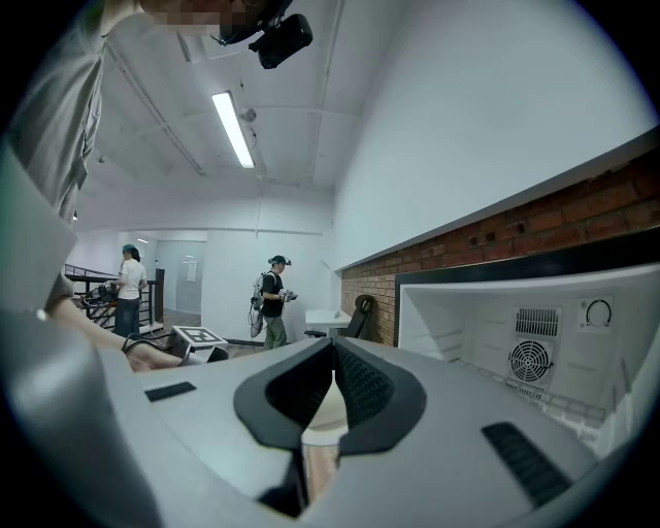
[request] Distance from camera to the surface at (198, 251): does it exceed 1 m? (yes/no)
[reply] Yes.
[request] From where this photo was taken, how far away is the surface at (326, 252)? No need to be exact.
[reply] Approximately 3.0 m.
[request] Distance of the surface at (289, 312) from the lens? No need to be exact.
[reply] Approximately 2.7 m.
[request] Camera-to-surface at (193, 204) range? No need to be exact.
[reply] Approximately 2.7 m.
